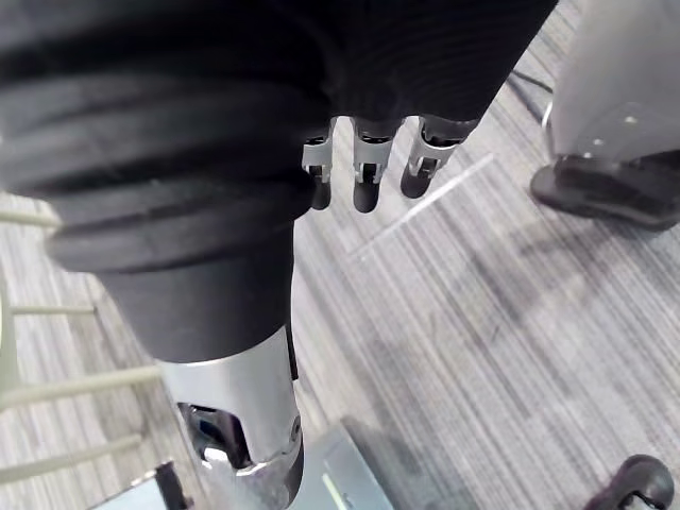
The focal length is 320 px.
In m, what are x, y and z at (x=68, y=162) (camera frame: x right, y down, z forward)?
(-0.041, -0.016, 0.050)

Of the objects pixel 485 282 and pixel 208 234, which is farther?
pixel 485 282

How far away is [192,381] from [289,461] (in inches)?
1.47

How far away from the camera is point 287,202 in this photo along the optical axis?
0.204ft

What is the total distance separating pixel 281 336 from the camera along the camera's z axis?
0.072 m

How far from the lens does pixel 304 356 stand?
27.09 inches

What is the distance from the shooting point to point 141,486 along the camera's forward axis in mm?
760

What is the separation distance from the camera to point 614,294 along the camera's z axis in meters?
0.464

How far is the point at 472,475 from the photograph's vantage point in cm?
53.1

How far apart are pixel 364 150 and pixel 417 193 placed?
0.048m

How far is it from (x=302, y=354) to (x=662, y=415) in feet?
1.905

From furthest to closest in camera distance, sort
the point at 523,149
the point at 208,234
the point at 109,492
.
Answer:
the point at 109,492 > the point at 523,149 > the point at 208,234

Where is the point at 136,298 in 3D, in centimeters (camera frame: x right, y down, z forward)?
(-3.9, 0.6, 6.4)

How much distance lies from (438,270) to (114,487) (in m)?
1.126

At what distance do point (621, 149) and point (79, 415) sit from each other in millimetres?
1481

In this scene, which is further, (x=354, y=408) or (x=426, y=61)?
(x=354, y=408)

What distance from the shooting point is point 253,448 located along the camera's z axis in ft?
0.247

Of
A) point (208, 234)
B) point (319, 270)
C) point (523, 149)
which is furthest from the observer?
point (319, 270)

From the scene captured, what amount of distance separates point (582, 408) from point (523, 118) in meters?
0.463

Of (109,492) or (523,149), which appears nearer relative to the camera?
(523,149)

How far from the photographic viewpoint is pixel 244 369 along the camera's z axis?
0.068m

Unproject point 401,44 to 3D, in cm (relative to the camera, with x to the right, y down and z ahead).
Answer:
(1.4, -4.3, 6.3)

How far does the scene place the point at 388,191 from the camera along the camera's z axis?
628 mm
